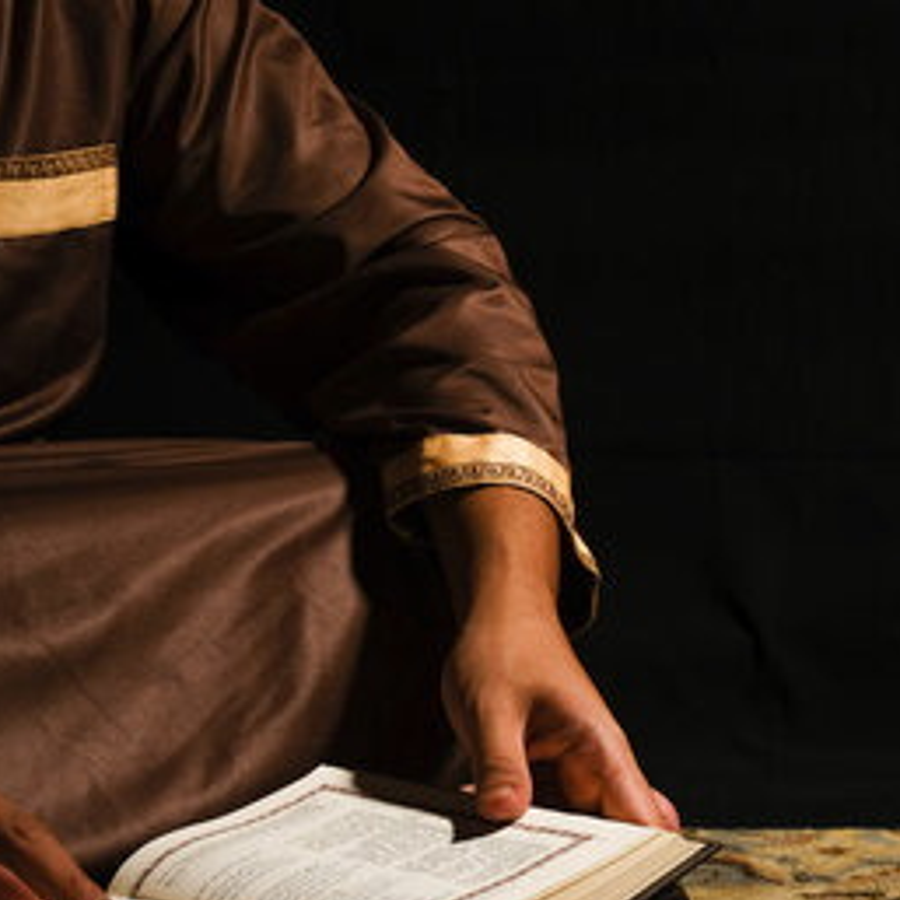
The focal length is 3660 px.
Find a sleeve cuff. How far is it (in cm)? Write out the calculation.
Pixel: (495, 471)
Endpoints: (411, 446), (600, 576)
Apparent size = sqrt((600 - 411)^2 + (576 - 446)^2) = 229 px
True size: about 11.5 cm
Distance from the camera = focal length * true size / apparent size = 3660 * 11.5 / 229 = 183.8 cm
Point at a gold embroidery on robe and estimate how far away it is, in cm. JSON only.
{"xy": [19, 194], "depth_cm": 184.8}
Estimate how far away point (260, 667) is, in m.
1.796
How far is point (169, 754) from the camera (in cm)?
176.0
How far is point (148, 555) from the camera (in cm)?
177.8
